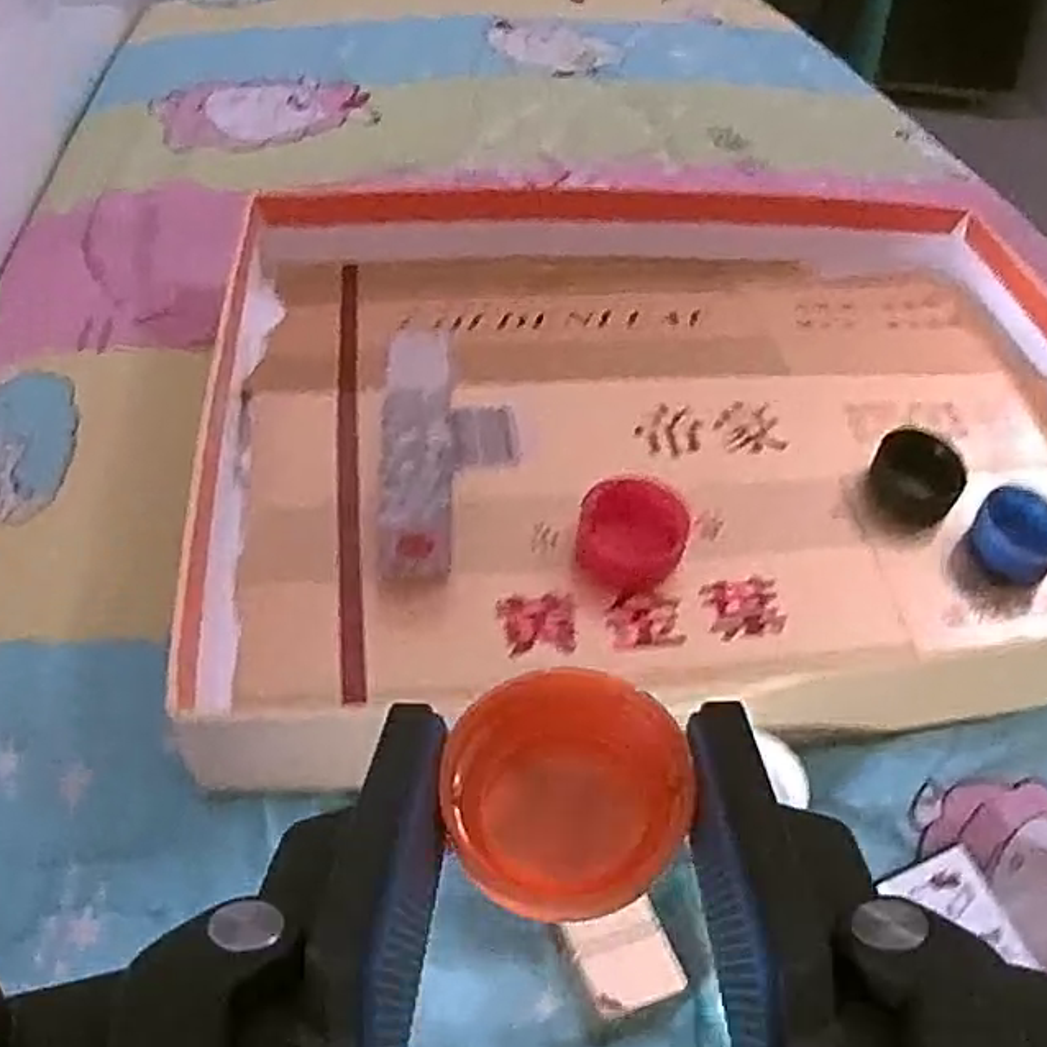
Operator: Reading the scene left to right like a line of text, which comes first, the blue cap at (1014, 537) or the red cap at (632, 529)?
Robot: The red cap.
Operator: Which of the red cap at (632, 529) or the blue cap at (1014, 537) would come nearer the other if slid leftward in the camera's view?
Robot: The blue cap.
